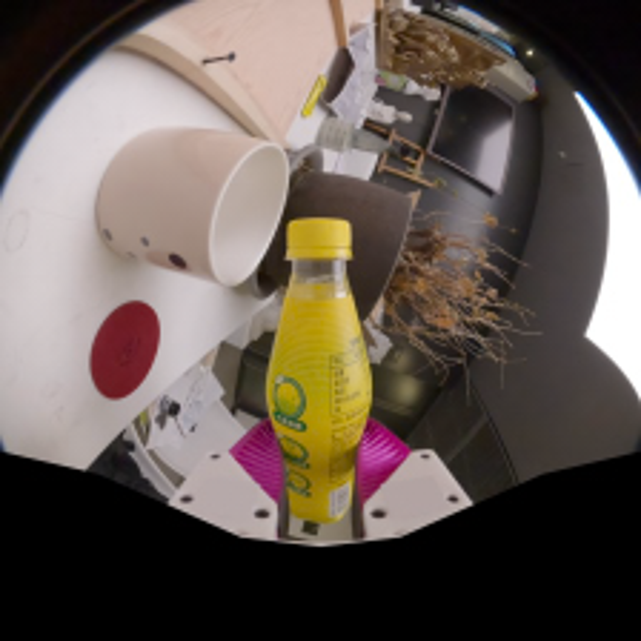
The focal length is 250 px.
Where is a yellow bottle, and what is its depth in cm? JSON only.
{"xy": [319, 376], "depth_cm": 9.7}
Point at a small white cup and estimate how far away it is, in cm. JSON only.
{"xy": [204, 204], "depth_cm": 8.2}
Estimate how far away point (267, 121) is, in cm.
19.1
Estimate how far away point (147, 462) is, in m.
0.542
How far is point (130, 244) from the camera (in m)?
0.099
